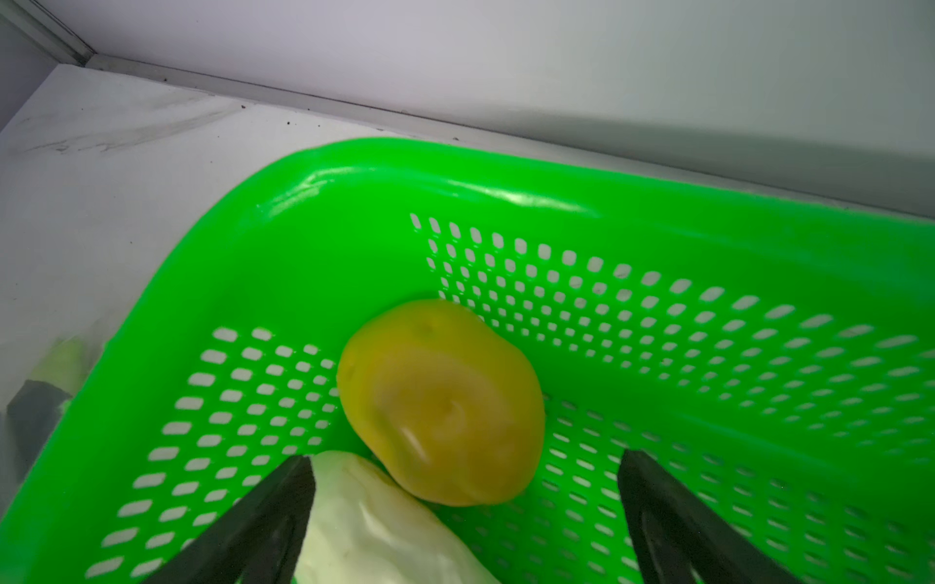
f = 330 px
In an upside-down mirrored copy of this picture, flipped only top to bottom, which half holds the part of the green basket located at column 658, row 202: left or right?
right

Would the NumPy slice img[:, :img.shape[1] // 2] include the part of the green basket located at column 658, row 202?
no

